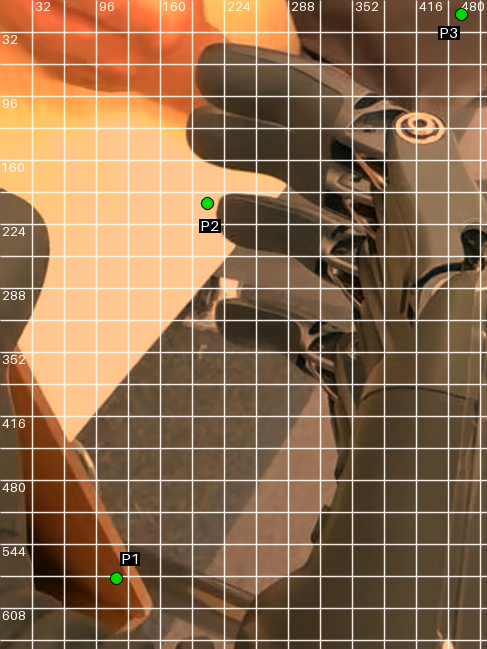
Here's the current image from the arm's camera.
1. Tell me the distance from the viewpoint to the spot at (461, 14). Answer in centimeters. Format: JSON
{"estimate_cm": 50.5}
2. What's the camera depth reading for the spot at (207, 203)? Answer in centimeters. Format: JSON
{"estimate_cm": 50.7}
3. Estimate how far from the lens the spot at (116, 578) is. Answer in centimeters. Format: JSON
{"estimate_cm": 25.2}
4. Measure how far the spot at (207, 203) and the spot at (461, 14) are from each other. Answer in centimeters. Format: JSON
{"estimate_cm": 24.7}
